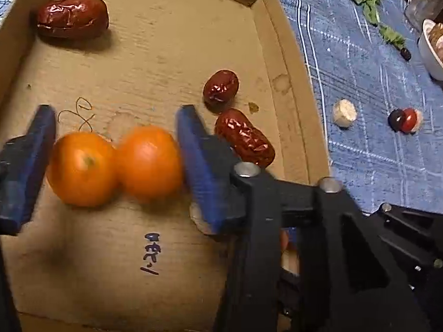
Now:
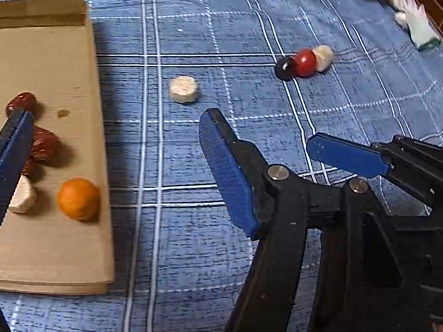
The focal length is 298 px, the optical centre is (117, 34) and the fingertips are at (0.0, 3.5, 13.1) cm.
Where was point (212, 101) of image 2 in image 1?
[356, 132]
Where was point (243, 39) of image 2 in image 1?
[369, 79]
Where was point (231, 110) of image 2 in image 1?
[367, 145]
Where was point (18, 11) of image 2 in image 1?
out of view
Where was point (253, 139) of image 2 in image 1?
[379, 176]
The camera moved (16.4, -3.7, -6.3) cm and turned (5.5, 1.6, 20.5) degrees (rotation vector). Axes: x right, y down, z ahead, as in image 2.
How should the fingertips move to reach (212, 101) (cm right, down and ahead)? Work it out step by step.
Match in image 1: (356, 132)
Lens distortion: too large to triangulate
Depth: about 27.9 cm
Right of the camera: about 9.4 cm
Down from the camera: about 6.7 cm
From the fingertips = (right, down, depth) - fingertips = (9.4, 6.7, 27.9) - (0.0, 3.5, 13.1) = (9.4, 3.2, 14.8) cm
Is that point where the fingertips would close? no
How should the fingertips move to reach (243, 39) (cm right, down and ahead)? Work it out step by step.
Match in image 1: (369, 79)
Lens distortion: too large to triangulate
Depth: about 34.6 cm
Right of the camera: about 15.6 cm
Down from the camera: about 0.6 cm
From the fingertips = (right, down, depth) - fingertips = (15.6, 0.6, 34.6) - (0.0, 3.5, 13.1) = (15.6, -2.9, 21.5) cm
Is that point where the fingertips would close? no
